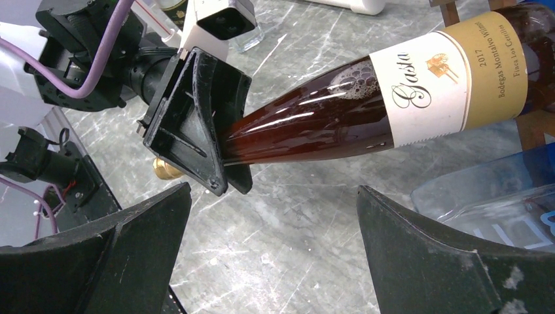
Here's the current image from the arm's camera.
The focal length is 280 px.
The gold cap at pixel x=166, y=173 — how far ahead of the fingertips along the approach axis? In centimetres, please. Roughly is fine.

Roughly 8 cm.

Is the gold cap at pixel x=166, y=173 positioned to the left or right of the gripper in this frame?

Should be left.

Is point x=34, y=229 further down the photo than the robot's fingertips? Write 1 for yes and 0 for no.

1.

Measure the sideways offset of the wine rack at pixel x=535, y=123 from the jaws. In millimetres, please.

It's 203 mm right.

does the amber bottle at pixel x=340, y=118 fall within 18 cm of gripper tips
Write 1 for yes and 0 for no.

1

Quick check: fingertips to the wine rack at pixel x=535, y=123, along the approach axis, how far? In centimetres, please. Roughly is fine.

Roughly 8 cm ahead of the tips.

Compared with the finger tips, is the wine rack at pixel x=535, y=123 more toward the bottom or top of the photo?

The wine rack at pixel x=535, y=123 is closer to the top edge than the finger tips.

